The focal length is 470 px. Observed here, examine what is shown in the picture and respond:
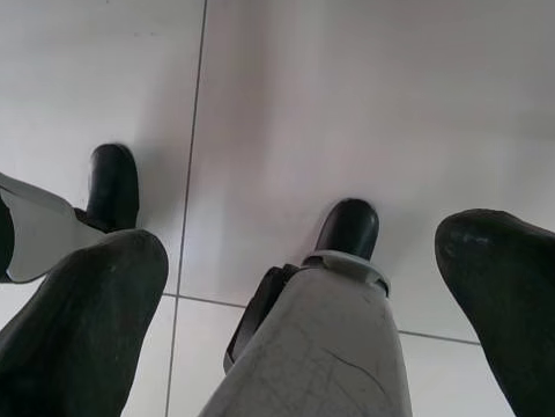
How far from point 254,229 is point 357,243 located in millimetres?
138

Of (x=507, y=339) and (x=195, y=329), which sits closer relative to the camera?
(x=507, y=339)

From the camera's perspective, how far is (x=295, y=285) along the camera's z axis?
0.222 metres

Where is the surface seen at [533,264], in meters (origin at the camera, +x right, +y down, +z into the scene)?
(0.041, 0.009, 0.076)

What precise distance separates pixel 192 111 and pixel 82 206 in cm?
20.8

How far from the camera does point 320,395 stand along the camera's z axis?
0.130m

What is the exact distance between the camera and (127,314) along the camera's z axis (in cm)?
8.2

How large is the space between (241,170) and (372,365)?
1.587 ft

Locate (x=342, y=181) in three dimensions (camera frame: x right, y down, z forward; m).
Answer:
(0.083, -0.035, 0.602)

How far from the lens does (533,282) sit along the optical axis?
0.075 meters

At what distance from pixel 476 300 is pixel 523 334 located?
0.014 meters

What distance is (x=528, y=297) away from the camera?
76 millimetres

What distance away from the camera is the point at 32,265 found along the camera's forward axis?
1.244ft

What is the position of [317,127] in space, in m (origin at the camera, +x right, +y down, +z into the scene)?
(0.051, -0.104, 0.601)

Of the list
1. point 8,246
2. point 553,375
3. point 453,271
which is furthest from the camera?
point 8,246

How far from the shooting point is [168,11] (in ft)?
2.017

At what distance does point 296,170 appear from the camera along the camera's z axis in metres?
0.610

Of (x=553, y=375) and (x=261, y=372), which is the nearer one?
(x=553, y=375)

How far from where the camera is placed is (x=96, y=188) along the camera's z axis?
2.021ft

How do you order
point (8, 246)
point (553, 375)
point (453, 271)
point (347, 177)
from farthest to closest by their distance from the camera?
point (347, 177)
point (8, 246)
point (453, 271)
point (553, 375)

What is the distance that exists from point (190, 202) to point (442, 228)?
0.552m

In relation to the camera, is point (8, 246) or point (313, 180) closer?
point (8, 246)

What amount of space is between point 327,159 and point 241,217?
138 mm
